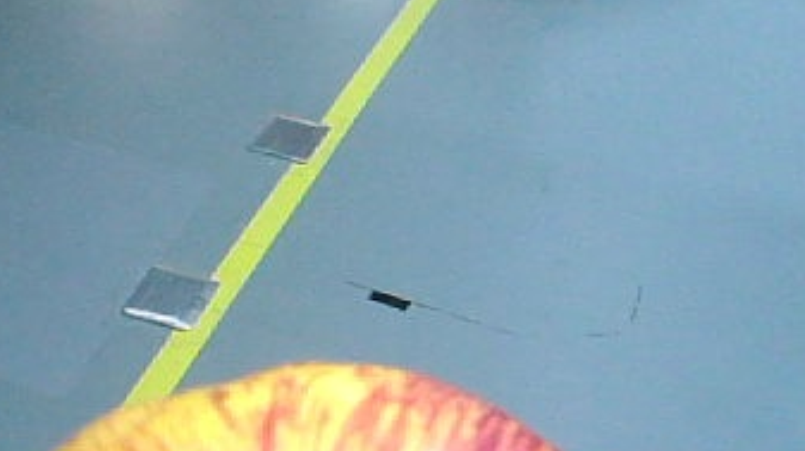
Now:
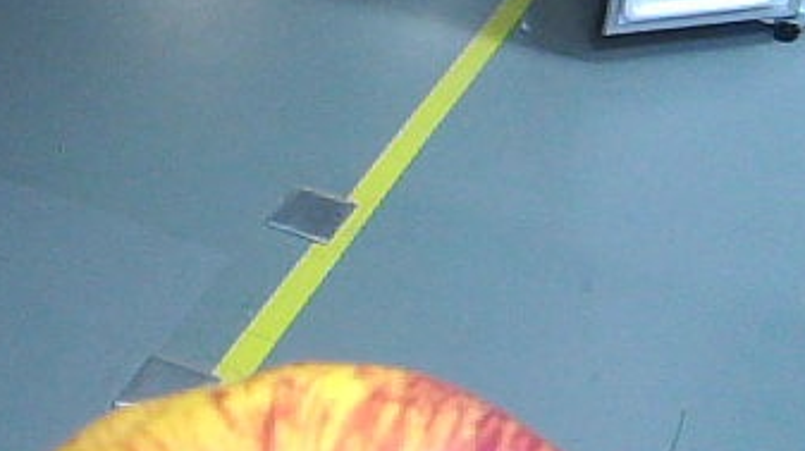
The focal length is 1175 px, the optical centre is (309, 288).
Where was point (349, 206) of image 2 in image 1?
[323, 129]
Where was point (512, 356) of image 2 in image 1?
[483, 249]
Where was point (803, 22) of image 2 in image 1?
out of view
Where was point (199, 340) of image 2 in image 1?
[196, 251]
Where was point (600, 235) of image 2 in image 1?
[555, 142]
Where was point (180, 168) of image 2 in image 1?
[160, 103]
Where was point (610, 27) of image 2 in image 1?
out of view
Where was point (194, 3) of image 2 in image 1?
out of view
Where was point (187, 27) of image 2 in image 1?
out of view
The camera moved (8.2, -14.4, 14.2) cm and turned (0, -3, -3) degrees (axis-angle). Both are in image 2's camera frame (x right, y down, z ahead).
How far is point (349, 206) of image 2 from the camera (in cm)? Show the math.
In image 1: (323, 129)
Lens distortion: small
Corrected for the turn = (323, 129) rotated by (0, 3, 3) degrees = (393, 131)
Disparity in y = 131 - 206 = -75 px
Pixels from centre = 131 - 288 = -157 px
Depth = (focal length * move down - pixels from centre * move ahead) / disparity = (1175 * (-14.4) - (-157) * 14.2) / (-75) = (-16920 - (-2229.4)) / (-75) = -14690.6 / (-75) = 195.9 cm
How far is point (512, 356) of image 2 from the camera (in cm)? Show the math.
In image 1: (483, 249)
Lens distortion: small
Corrected for the turn = (483, 249) rotated by (0, 3, 3) degrees = (548, 260)
Disparity in y = 260 - 356 = -96 px
Pixels from centre = 260 - 288 = -28 px
Depth = (focal length * move down - pixels from centre * move ahead) / disparity = (1175 * (-14.4) - (-28) * 14.2) / (-96) = (-16920 - (-397.6)) / (-96) = -16522.4 / (-96) = 172.1 cm
